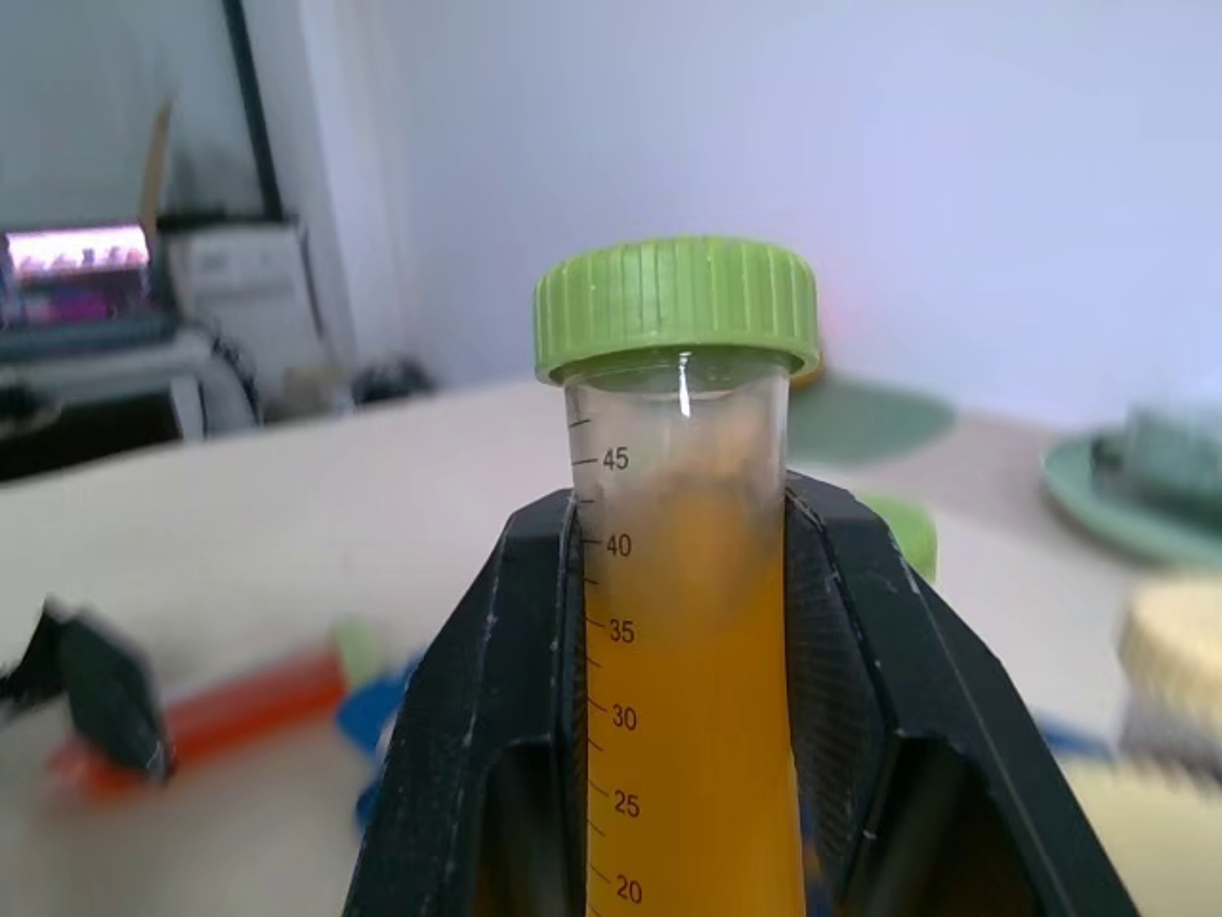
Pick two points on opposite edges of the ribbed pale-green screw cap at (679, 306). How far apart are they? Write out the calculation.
Physical span ≈ 3.2 cm
Endpoints: (536, 312), (814, 301)
Span in pixels = √((814 - 536)² + (312 - 301)²) = 278 px
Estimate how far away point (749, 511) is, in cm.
8.4
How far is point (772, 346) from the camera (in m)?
0.080
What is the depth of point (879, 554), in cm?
7.4
